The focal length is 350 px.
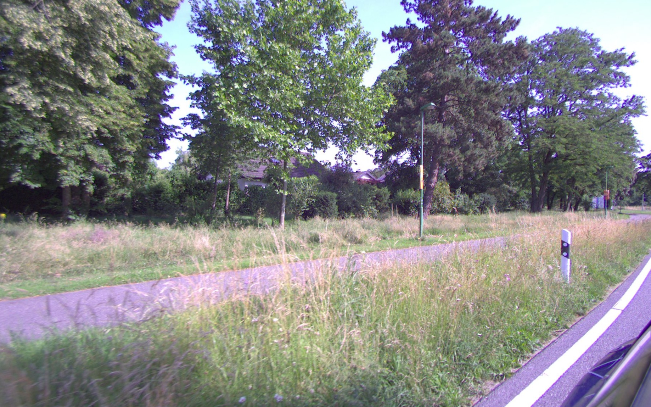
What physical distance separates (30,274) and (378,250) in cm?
829

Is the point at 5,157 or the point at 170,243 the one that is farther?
the point at 5,157

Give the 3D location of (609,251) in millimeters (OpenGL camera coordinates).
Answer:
(6555, -1074, -8337)

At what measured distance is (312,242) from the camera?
12.1 meters

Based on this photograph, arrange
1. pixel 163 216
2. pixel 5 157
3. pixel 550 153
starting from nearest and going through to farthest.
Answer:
pixel 5 157, pixel 163 216, pixel 550 153

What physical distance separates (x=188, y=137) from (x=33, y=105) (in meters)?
6.93

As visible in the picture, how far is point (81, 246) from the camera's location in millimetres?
9267

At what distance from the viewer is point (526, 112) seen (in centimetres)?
3947

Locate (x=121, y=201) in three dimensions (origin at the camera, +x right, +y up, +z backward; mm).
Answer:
(-13406, 91, -22730)

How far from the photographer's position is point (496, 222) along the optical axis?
66.2 ft

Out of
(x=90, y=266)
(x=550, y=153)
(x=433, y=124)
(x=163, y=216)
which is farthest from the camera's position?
(x=550, y=153)

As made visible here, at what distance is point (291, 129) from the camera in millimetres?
13508

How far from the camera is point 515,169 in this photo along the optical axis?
3999cm

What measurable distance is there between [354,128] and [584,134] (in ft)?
92.6

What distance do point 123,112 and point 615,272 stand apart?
17363 millimetres

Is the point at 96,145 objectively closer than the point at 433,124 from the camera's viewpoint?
Yes

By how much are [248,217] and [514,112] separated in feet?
115

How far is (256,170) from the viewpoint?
87.9 feet

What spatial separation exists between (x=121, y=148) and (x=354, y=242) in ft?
34.9

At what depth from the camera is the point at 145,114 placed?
47.3ft

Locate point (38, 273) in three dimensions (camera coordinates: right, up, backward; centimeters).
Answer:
(-537, -126, -646)

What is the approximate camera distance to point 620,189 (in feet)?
157

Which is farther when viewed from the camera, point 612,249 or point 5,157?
point 5,157
